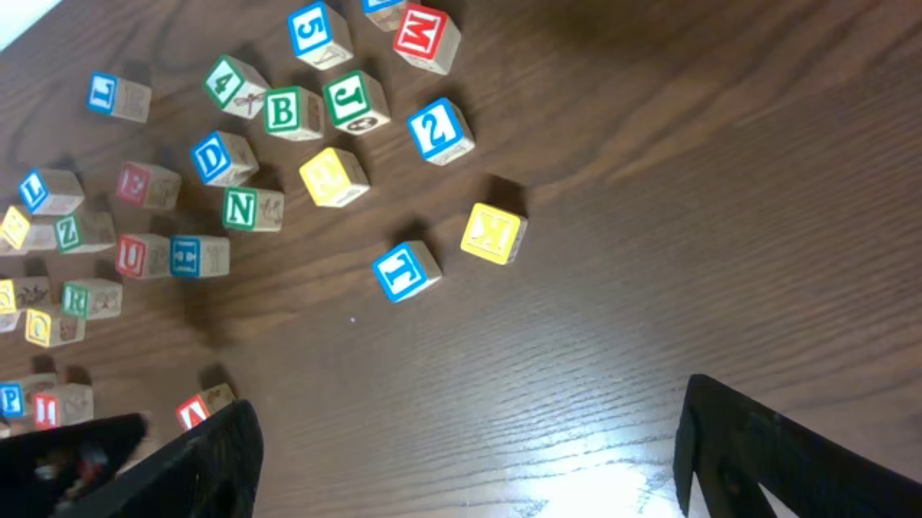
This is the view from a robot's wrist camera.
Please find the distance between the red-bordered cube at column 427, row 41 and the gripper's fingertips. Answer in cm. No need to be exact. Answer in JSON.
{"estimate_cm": 26}
